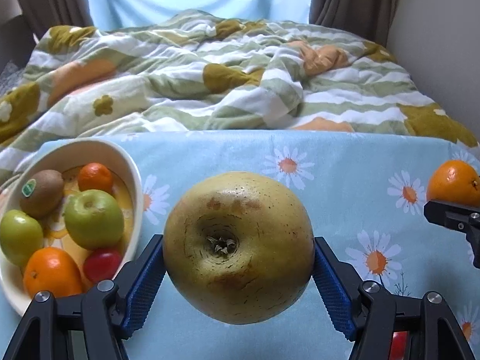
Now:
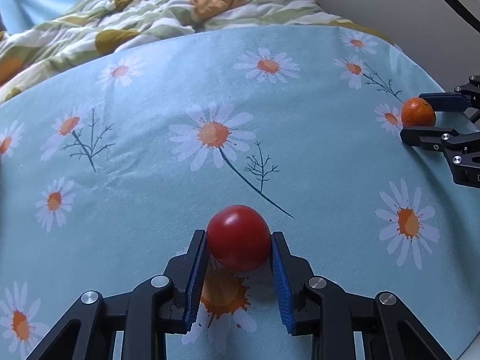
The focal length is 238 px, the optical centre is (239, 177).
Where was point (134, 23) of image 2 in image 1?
[238, 60]
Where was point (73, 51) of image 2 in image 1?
[177, 75]
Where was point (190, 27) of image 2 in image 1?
[299, 83]
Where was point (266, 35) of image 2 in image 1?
[405, 153]
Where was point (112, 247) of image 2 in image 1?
[296, 347]
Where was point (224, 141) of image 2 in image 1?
[382, 270]
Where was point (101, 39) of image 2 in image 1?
[210, 73]
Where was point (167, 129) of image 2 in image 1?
[343, 252]
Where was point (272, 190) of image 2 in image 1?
hidden
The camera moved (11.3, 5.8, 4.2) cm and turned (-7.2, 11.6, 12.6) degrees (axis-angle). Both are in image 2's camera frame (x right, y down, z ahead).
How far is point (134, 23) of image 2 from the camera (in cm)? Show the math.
Same point in image 1: (238, 60)
Lens distortion: too large to triangulate
Estimated depth ≈ 60.8 cm
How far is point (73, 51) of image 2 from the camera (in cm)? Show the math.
Same point in image 1: (177, 75)
Lens distortion: too large to triangulate
Estimated depth ≈ 47.5 cm
